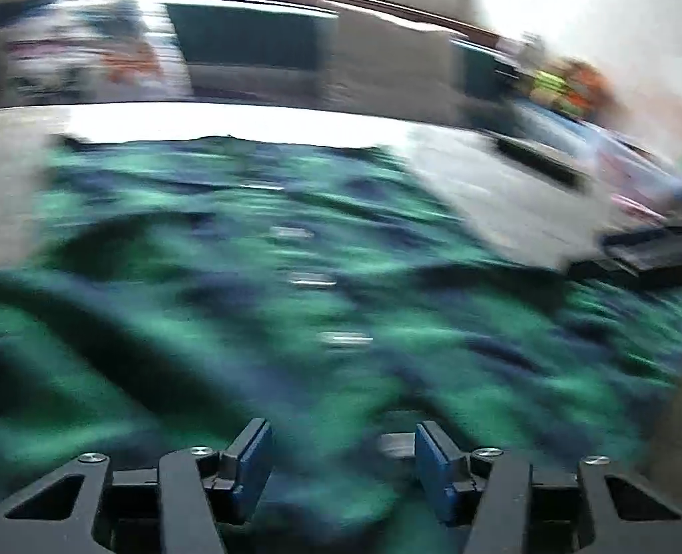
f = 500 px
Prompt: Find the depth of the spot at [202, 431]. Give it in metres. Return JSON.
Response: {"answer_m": 0.19}

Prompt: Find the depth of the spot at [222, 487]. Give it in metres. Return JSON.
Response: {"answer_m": 0.10}

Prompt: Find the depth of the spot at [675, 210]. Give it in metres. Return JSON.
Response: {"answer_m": 1.42}

